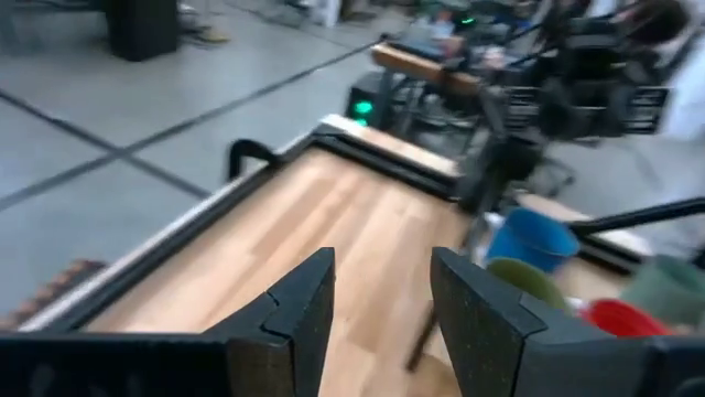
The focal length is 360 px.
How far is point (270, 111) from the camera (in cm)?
279.9
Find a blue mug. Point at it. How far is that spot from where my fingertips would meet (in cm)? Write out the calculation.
Where the fingertips would meet: pixel (387, 264), depth ≈ 11.0 cm
Blue mug: pixel (549, 237), depth ≈ 43.3 cm
Ahead = object depth - fingertip depth = 43.3 - 11.0 = 32.3 cm
Right of the fingertips ≈ 22.7 cm
Down from the fingertips ≈ 2.5 cm
Distance = √(ahead² + right² + down²) = √(32.3² + 22.7² + 2.5²) = 39.6 cm
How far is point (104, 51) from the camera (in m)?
2.932
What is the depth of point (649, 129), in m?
0.439
